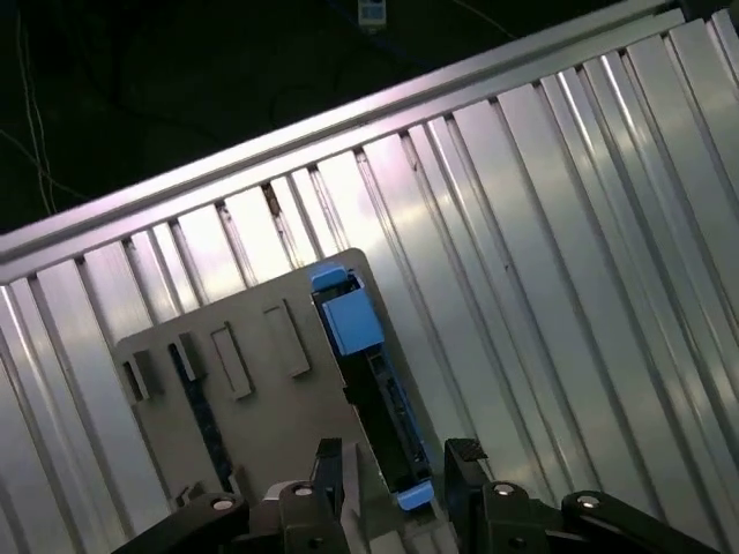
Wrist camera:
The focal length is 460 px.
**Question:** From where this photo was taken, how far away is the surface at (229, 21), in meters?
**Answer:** approximately 1.208 meters

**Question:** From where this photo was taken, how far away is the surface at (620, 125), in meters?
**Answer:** approximately 0.380 meters

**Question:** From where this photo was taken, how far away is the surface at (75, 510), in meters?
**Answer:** approximately 0.356 meters

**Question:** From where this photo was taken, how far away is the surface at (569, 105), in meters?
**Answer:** approximately 0.381 meters

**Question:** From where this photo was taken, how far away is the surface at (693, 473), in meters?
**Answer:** approximately 0.373 meters

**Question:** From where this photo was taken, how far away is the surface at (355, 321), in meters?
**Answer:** approximately 0.208 meters

